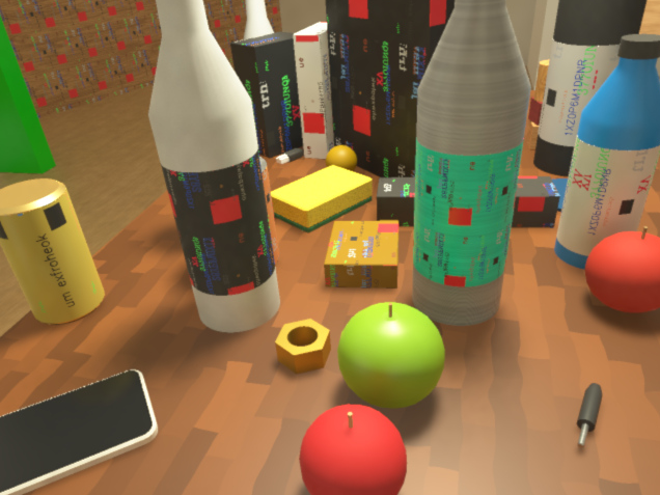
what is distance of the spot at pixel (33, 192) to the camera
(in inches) 17.0 inches
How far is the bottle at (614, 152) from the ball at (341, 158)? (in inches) 13.2 inches
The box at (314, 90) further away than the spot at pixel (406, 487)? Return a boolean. true
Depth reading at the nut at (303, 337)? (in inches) 16.7 inches
